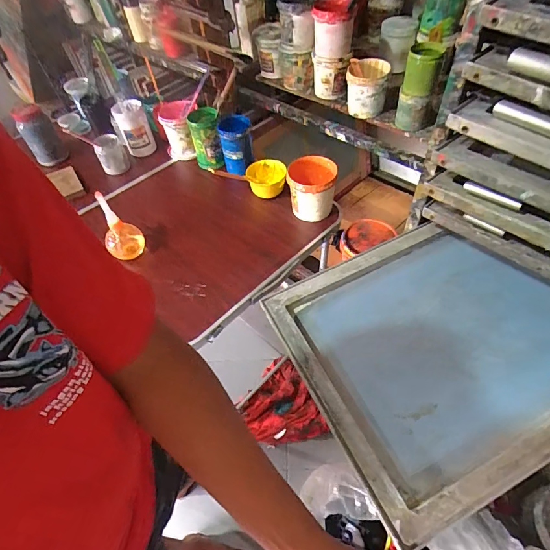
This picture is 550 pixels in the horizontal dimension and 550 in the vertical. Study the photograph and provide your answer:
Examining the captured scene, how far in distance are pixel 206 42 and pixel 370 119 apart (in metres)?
0.551

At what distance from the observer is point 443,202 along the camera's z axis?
2.354ft

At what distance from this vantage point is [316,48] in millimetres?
1099

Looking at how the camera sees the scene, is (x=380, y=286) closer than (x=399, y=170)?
Yes

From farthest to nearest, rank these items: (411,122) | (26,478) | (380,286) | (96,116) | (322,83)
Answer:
(96,116)
(322,83)
(411,122)
(380,286)
(26,478)

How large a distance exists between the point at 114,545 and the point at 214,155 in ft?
3.112

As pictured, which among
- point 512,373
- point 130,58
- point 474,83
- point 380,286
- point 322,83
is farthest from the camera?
point 130,58

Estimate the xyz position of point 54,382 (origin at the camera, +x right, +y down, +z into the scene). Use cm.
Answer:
(-14.7, 7.2, 24.3)

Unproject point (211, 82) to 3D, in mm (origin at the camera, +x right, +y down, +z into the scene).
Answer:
(-218, -658, 1242)

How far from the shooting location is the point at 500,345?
684 mm

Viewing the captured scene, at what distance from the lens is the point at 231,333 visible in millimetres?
1533

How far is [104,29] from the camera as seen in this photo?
1647 millimetres

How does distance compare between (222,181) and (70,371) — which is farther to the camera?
(222,181)

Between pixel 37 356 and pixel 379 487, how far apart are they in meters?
0.510

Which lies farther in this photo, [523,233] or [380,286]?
[380,286]

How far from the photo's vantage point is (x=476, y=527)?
32.77 inches

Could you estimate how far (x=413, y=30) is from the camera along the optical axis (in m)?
1.132

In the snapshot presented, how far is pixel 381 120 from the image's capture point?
3.539 ft

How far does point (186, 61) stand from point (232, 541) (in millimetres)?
1582

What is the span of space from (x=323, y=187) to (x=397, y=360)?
0.434 metres

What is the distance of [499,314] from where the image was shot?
716 millimetres

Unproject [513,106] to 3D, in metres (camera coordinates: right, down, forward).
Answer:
(0.351, -0.249, 0.536)

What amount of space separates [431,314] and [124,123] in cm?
102.5
